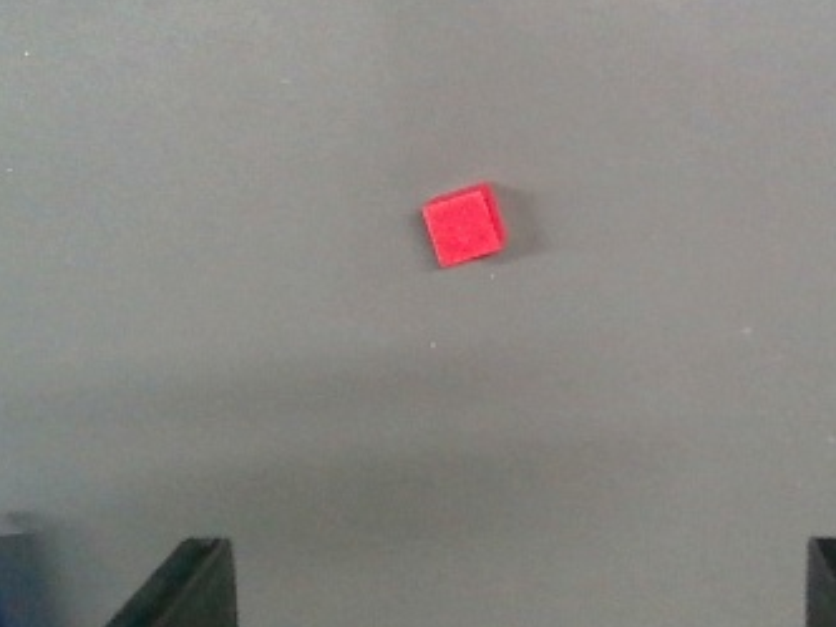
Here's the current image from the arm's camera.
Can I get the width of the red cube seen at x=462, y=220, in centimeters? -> 4
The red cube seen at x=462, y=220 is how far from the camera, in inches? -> 22
